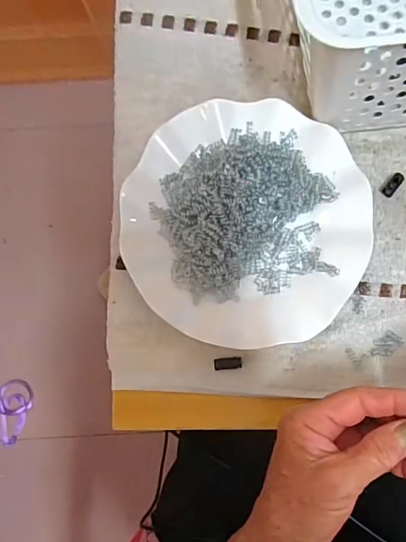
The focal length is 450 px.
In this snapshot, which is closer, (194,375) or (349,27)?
(194,375)

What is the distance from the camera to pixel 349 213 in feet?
1.140

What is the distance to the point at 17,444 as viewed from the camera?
84.5 cm

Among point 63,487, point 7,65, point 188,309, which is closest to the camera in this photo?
point 188,309

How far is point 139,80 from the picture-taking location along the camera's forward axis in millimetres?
411

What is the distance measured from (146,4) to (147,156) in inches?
5.39

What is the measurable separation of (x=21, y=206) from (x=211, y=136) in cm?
66.5

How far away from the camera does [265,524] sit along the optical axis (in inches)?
9.49

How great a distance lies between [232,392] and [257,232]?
12.4 centimetres

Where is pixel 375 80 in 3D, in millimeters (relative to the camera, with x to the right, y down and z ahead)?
(112, -118, 305)

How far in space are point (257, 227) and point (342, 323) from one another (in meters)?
0.098

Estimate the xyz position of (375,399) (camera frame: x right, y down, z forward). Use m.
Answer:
(0.104, 0.076, 0.251)

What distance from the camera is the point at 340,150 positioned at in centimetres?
35.8

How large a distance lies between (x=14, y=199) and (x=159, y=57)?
630 mm

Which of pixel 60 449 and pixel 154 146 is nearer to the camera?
pixel 154 146

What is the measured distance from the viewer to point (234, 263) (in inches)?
13.97

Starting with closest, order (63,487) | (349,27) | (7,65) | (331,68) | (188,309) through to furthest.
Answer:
(331,68) → (188,309) → (349,27) → (63,487) → (7,65)

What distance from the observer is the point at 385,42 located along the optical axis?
0.917 ft

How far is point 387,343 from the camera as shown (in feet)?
1.081

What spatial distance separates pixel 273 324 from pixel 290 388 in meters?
0.052

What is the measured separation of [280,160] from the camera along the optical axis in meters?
0.365

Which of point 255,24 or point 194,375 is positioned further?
point 255,24

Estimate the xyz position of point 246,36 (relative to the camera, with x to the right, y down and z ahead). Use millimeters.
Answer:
(40, -184, 414)
